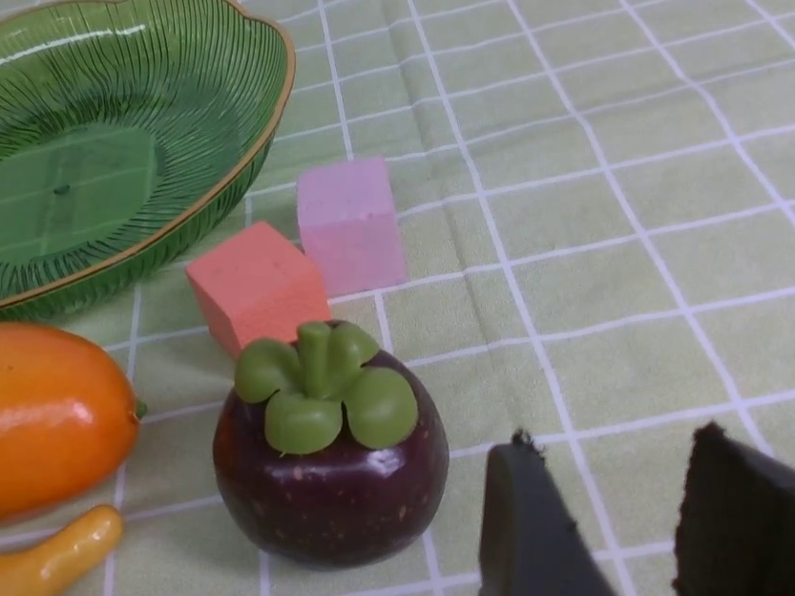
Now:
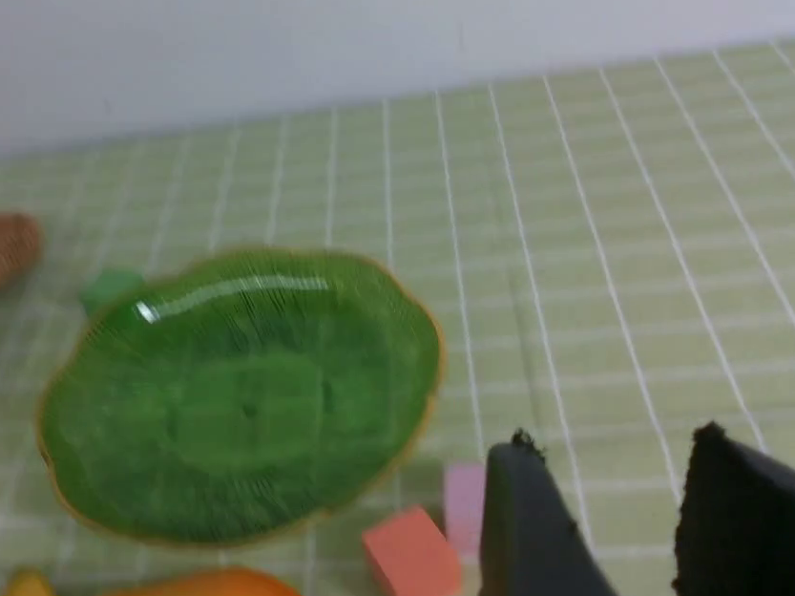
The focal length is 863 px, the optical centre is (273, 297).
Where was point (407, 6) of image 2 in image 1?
out of view
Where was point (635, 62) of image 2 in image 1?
out of view
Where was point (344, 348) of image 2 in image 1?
[181, 105]
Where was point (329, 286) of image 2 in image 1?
[157, 32]
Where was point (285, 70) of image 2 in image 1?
out of view
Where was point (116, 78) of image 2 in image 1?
out of view
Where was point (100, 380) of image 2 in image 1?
out of view
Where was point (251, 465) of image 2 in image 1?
[61, 245]
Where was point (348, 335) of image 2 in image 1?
[186, 90]
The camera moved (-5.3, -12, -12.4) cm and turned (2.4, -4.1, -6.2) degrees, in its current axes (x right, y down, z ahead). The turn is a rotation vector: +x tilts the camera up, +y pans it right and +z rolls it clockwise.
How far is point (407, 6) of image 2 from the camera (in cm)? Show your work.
In image 1: out of view, so can't triangulate
Depth ~ 78.3 cm
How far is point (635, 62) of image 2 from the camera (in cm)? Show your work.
In image 1: out of view, so can't triangulate
Depth ~ 78.1 cm
